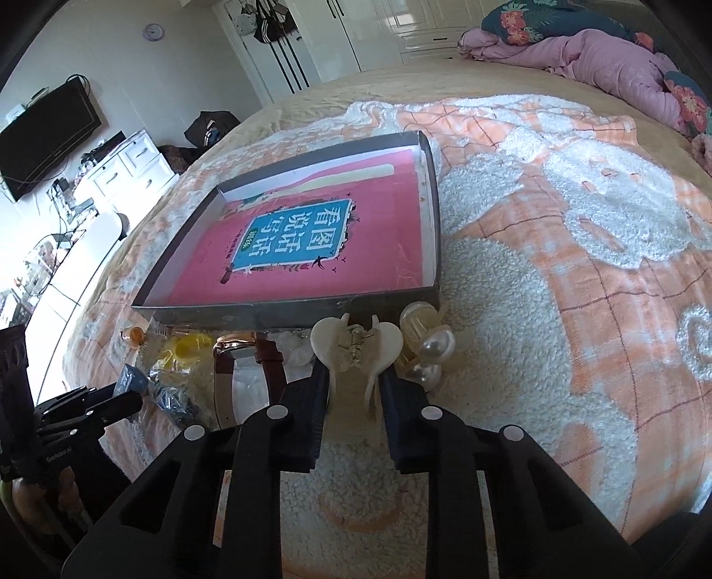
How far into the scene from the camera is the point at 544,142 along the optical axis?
0.737 feet

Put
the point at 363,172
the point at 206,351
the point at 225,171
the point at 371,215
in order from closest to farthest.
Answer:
the point at 206,351 → the point at 371,215 → the point at 363,172 → the point at 225,171

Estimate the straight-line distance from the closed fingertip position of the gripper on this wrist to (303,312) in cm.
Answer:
5.2

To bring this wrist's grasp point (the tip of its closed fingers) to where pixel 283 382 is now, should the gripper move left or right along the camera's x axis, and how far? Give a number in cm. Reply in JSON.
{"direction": "left", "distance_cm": 3.8}

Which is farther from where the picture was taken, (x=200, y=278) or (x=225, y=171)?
(x=225, y=171)

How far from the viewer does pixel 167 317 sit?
21.3 centimetres

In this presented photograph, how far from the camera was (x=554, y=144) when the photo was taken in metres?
0.220

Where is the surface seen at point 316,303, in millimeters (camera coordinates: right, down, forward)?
(-21, 6, 151)

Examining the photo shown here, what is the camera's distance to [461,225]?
20.1 cm

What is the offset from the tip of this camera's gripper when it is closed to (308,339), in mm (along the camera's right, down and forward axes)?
(-29, -8, 36)

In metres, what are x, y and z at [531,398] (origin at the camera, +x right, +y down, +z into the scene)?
(0.085, 0.051, 0.104)

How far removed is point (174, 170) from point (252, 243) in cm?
169.3

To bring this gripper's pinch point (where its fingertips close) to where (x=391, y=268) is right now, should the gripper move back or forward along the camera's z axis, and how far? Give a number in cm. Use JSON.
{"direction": "forward", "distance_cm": 6.6}

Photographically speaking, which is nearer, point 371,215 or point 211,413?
point 211,413

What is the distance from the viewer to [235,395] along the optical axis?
0.156 meters

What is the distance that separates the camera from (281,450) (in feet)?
0.215

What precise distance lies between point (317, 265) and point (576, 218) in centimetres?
22.2

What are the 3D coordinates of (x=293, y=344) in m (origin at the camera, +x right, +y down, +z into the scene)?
(-0.038, 0.032, 0.165)

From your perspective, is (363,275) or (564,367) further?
(363,275)

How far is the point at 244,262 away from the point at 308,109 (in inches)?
29.55

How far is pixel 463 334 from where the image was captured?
0.147 meters

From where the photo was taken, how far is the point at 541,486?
44 mm

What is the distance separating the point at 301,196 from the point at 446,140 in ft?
0.640

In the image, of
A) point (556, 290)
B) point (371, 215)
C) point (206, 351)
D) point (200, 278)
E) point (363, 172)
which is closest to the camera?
point (556, 290)

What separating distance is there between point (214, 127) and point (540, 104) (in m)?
2.315

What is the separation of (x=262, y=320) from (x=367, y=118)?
1.423 feet

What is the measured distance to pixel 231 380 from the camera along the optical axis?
0.151 metres
